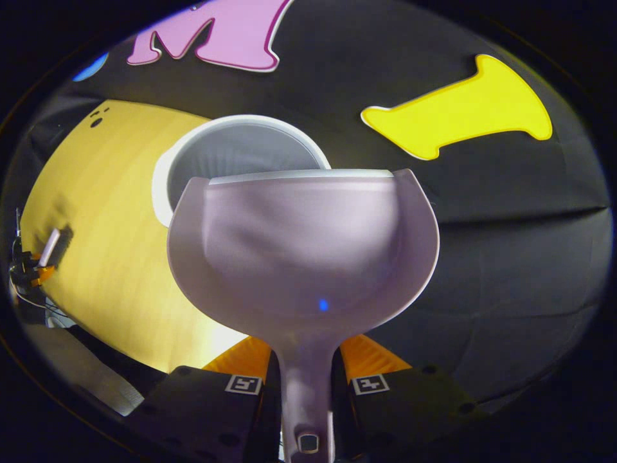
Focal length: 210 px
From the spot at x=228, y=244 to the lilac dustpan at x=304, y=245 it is 60 mm.
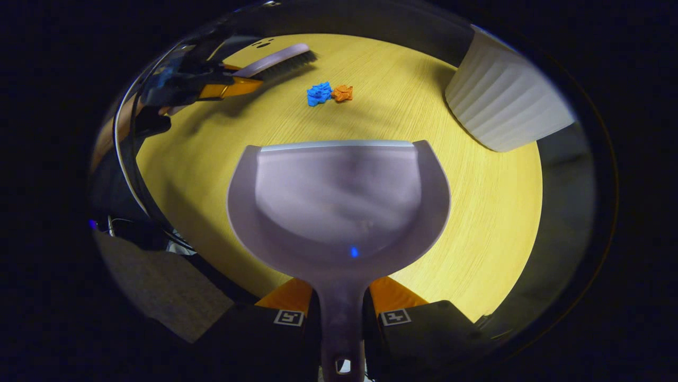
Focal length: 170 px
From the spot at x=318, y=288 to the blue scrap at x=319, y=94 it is 263 mm.
